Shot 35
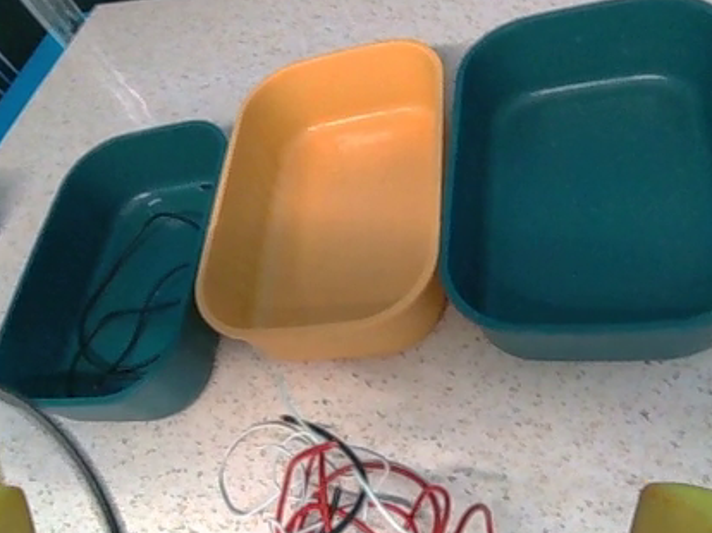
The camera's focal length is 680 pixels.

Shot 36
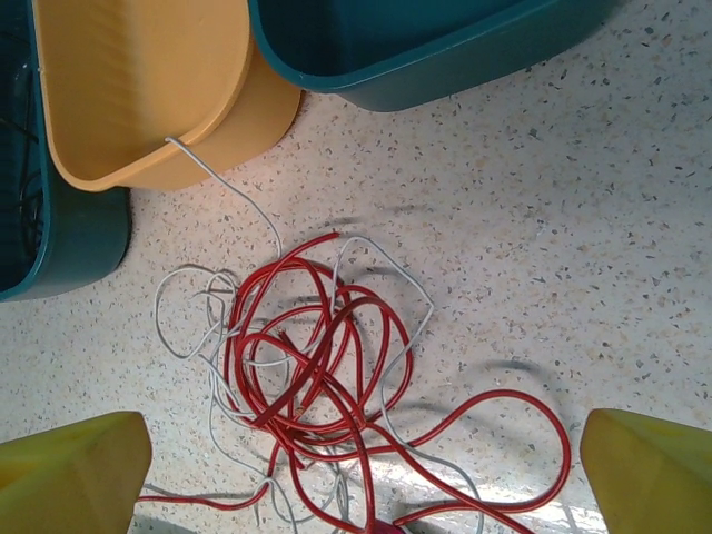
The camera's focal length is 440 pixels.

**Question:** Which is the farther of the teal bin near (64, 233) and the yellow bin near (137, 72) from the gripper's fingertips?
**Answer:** The yellow bin

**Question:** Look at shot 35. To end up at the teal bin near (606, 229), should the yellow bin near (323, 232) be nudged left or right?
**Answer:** Right

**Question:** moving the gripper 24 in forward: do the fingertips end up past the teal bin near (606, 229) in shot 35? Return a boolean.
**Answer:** True

